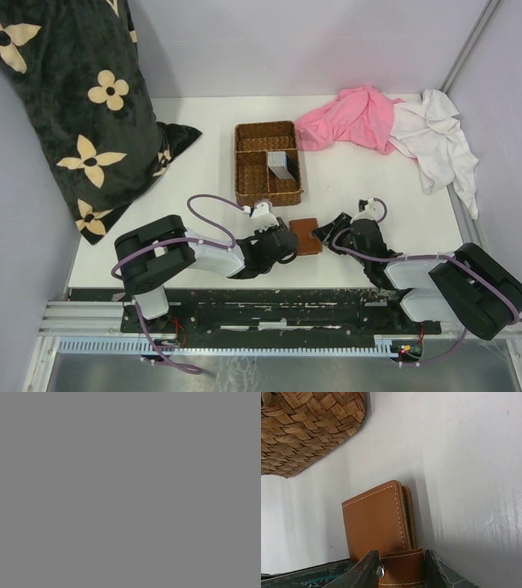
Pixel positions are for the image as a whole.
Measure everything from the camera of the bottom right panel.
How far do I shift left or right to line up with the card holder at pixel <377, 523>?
16 mm left.
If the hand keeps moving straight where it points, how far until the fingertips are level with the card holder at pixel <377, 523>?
About 27 mm.
